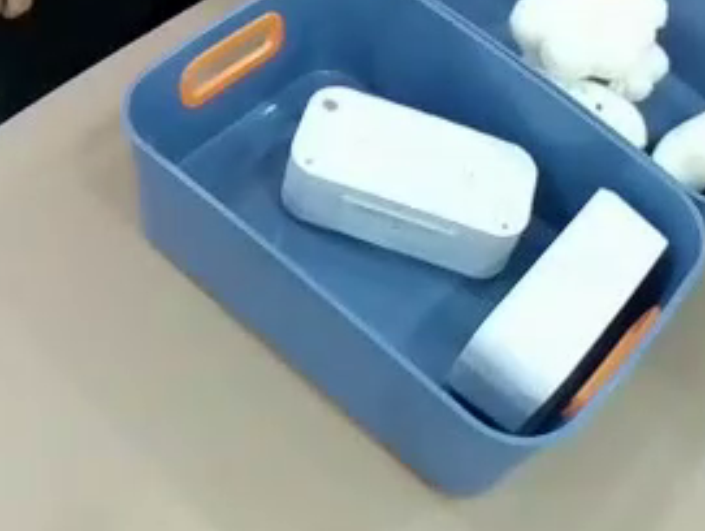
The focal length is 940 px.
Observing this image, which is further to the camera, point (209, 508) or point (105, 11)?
point (105, 11)

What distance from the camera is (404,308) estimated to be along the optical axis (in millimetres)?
531

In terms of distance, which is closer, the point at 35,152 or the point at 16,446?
the point at 16,446

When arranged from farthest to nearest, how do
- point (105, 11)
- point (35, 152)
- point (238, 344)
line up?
point (105, 11), point (35, 152), point (238, 344)

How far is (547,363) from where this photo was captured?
445 mm

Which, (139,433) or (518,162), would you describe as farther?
(518,162)

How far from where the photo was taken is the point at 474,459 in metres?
0.43

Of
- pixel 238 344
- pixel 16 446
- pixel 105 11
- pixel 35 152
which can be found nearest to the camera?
pixel 16 446

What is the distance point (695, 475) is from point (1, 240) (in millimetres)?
426

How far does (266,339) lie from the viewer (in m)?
0.50

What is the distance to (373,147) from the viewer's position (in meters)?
0.52

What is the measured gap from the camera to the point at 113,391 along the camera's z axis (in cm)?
48.2

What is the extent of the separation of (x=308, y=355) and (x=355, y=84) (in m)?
0.22

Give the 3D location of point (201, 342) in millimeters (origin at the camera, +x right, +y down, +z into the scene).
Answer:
(-82, 41, 507)

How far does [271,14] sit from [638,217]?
0.24 meters

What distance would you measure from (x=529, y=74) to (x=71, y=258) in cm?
28.0

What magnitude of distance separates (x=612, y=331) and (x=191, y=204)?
0.764 feet

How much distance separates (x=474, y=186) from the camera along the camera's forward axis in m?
0.52

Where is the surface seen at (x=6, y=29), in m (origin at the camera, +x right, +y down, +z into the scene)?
(-0.317, -0.225, 0.823)

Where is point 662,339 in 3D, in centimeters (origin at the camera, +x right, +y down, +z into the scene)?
(19.3, 4.3, 56.5)

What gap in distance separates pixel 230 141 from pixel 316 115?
0.07 m

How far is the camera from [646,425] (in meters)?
0.53

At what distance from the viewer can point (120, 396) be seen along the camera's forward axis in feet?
1.58
